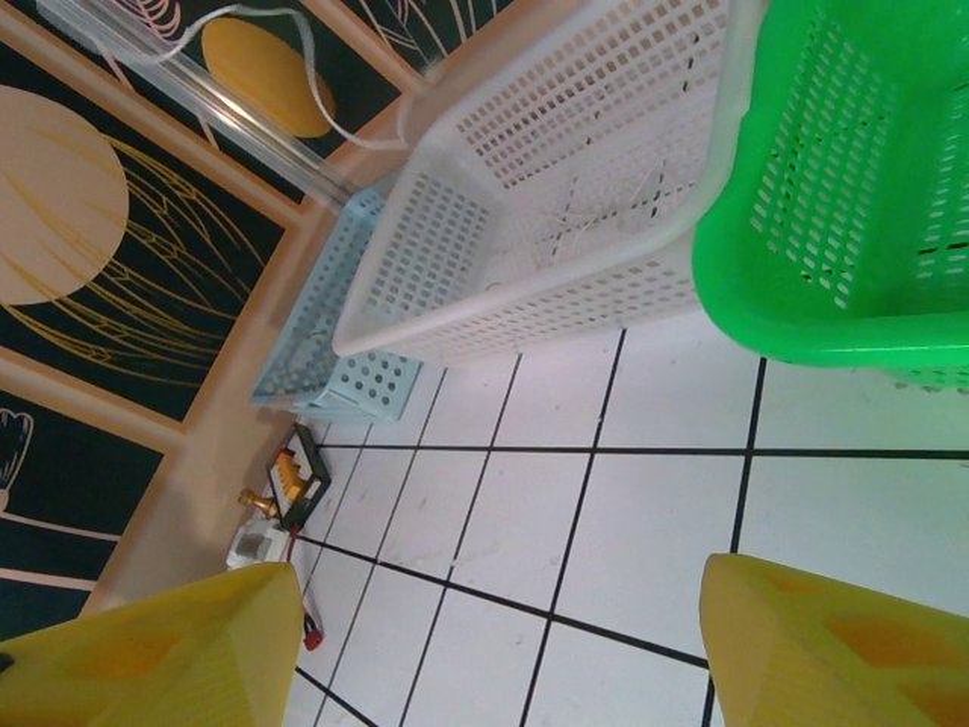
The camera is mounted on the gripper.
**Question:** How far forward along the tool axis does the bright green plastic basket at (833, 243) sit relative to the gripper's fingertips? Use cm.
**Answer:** Roughly 20.5 cm.

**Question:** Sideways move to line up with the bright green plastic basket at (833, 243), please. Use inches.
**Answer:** Just about 6.3 in to the right.

